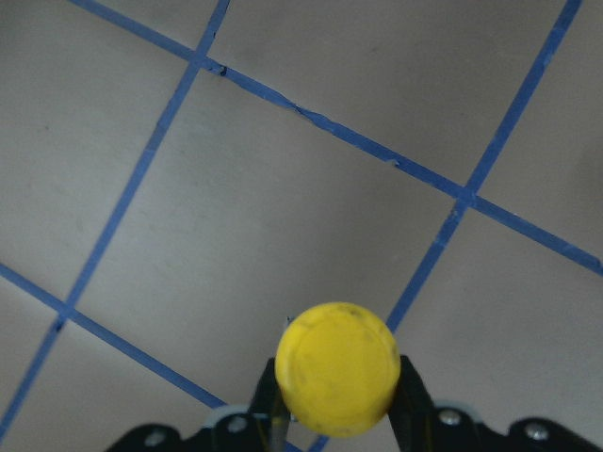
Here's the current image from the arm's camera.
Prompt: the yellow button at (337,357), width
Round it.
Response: Approx. 4cm.

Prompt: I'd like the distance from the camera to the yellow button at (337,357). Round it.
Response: Approx. 13cm.

